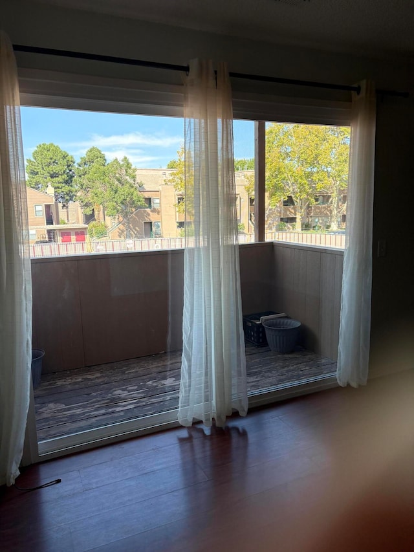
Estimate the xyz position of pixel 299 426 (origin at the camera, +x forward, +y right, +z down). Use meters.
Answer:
(2.60, 0.63, 1.03)

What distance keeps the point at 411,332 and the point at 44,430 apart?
121 inches

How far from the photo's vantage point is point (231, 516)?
1.85 meters

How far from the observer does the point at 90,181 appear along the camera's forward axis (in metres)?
2.31

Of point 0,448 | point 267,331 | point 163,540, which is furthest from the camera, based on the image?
point 267,331

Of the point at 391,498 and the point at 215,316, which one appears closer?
the point at 391,498

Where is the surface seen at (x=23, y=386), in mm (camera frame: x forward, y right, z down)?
(2068, -998, 598)

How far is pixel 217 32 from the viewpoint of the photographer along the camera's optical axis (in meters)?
2.38

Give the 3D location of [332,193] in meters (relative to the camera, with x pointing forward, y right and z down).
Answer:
(3.05, 1.01, -0.66)

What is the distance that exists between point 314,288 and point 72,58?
7.69 feet

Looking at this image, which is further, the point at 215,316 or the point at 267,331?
the point at 267,331

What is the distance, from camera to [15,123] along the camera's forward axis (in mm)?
1927

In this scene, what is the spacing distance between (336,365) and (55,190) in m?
2.58

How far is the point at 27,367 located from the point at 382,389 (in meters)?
2.68

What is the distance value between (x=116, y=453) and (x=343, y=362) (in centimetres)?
187

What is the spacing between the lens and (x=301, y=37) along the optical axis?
100 inches

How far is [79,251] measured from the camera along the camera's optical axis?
236cm

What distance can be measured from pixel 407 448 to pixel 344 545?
0.95 m

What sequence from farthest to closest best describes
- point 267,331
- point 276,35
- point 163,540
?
point 267,331 > point 276,35 > point 163,540

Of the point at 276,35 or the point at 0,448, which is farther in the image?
the point at 276,35

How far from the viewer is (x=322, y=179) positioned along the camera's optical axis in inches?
119

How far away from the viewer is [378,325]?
328 centimetres

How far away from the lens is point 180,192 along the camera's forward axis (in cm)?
245
